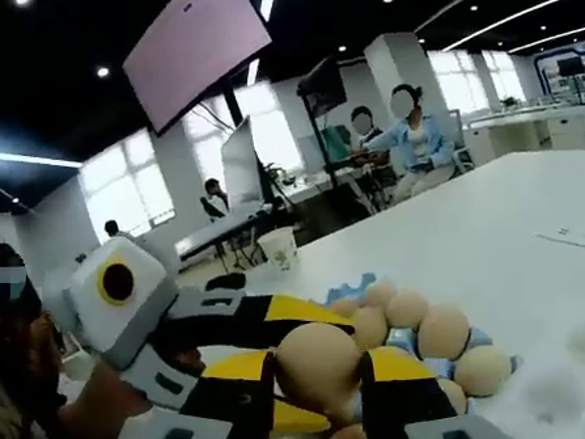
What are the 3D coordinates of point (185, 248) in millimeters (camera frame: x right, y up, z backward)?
(-288, -75, -698)

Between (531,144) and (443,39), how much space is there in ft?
10.898

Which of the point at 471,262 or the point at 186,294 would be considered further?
the point at 471,262

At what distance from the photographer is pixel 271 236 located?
0.547 meters

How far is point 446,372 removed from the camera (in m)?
0.141

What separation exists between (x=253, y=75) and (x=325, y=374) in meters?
4.509

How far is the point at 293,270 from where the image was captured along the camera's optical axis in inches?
21.98

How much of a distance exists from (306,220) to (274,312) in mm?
2191

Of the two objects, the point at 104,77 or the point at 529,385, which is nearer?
the point at 529,385

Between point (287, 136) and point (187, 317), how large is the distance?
462.1 cm

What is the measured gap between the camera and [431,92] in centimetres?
354.1

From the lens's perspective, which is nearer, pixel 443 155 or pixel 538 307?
pixel 538 307

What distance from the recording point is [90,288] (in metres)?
0.129

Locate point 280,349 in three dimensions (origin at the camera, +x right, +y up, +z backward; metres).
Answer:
(-0.006, -0.058, -0.114)

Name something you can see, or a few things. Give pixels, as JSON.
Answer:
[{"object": "white tabletop", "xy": [575, 207]}]

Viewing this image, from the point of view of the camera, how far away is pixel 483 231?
1.229 feet

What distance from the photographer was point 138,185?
4.452 meters

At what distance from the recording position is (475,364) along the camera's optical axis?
4.87 inches
